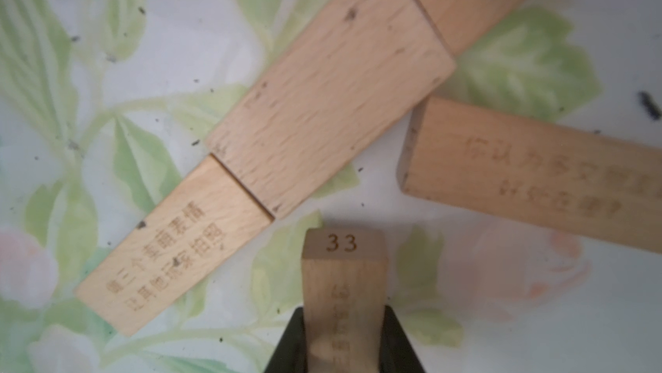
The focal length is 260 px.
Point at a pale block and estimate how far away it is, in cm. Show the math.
Location: (345, 255)
Edges: (303, 309), (384, 309)
Span in pixels = 384 − 303 = 81 px
Actual span ≈ 2.5 cm
Distance from the camera = focal length × actual span / span in pixels = 260 × 2.5 / 81 = 8.0 cm
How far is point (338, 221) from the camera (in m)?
0.09
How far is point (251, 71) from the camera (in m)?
0.08
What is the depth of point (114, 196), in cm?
9.7
